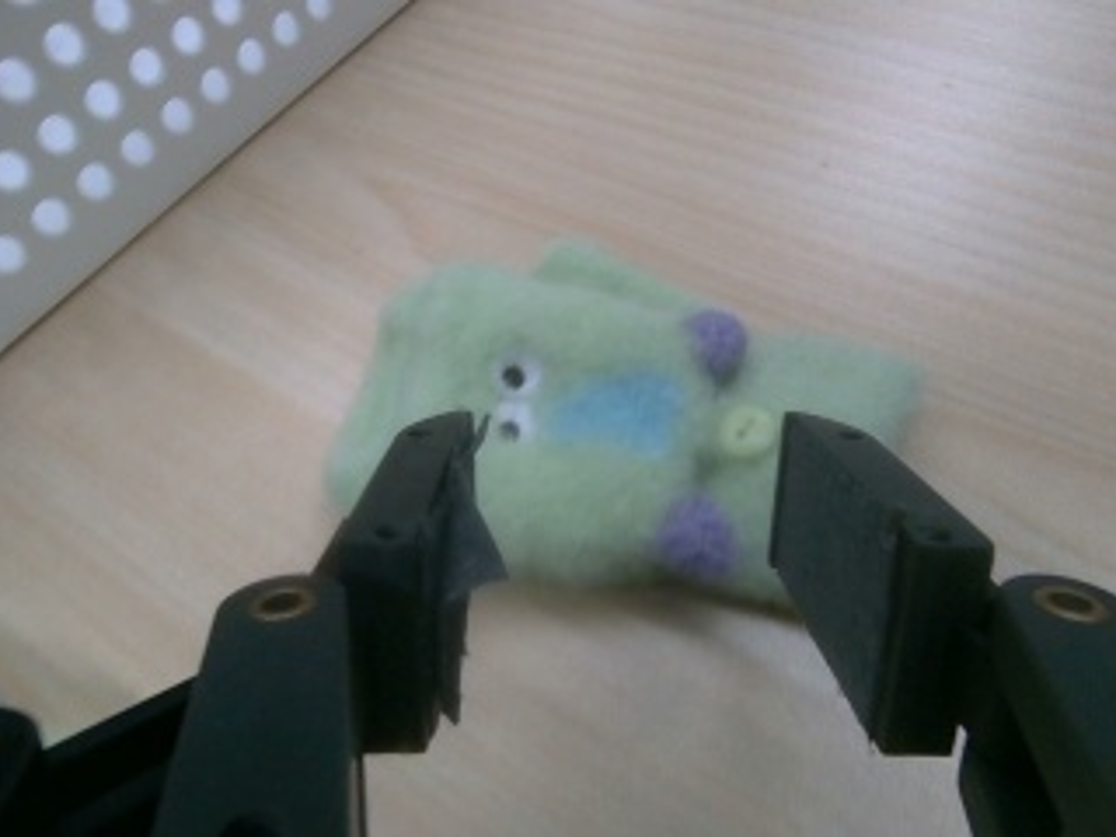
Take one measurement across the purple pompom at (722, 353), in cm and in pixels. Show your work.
Physical span ≈ 1.4 cm
Edge pixels: (709, 312), (731, 378)
Span in pixels = sqrt((731 - 709)^2 + (378 - 312)^2) = 70 px
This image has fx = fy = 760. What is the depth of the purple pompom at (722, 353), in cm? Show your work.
Distance from the camera = focal length * physical span / span in pixels = 760 * 1.4 / 70 = 15.2 cm
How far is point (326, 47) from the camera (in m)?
0.24
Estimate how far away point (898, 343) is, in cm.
17.2
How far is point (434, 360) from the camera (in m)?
0.15
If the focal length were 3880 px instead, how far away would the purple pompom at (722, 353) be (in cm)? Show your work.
Distance from the camera = focal length * physical span / span in pixels = 3880 * 1.4 / 70 = 77.6 cm
